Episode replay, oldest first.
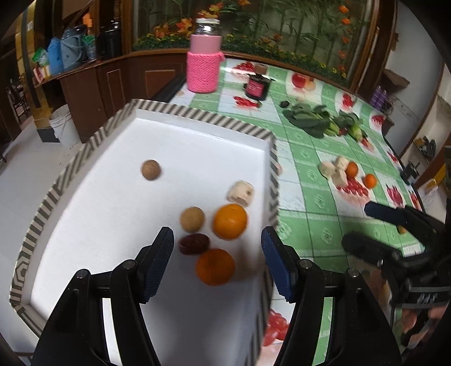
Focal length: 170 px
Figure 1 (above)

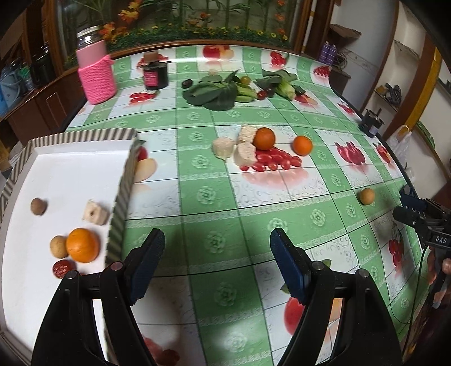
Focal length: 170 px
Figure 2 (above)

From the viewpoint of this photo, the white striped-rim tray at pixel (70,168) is 180 mm away.
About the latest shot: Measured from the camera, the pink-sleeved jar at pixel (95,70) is 231 mm away.
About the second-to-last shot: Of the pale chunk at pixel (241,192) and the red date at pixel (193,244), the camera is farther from the pale chunk.
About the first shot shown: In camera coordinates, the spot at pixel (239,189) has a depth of 176 mm.
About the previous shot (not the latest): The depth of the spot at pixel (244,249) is 160 mm.
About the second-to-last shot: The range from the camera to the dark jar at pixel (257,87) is 358 mm.
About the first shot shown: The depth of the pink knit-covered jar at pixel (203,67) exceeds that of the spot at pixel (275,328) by 203 mm.
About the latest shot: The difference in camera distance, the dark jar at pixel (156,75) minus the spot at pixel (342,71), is -738 mm.
